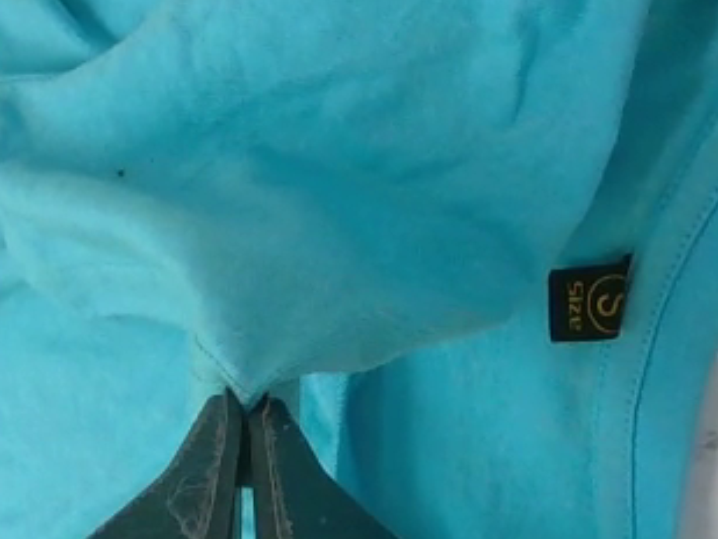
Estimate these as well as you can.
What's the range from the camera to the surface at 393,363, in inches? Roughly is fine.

I'd say 9 inches.

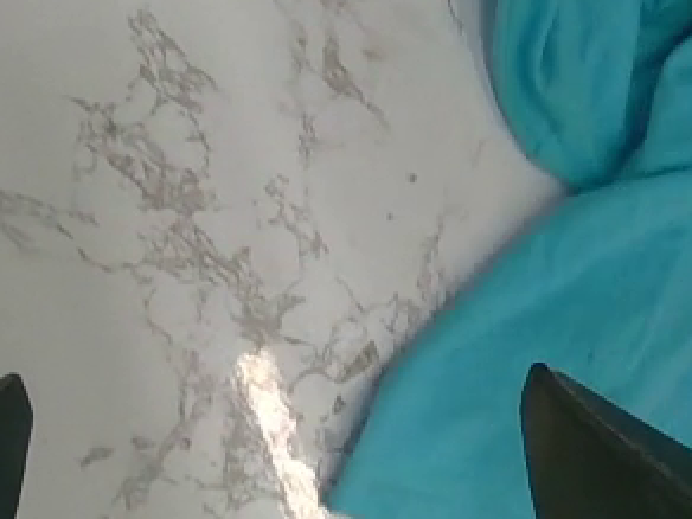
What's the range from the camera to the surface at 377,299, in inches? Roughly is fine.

I'd say 17 inches.

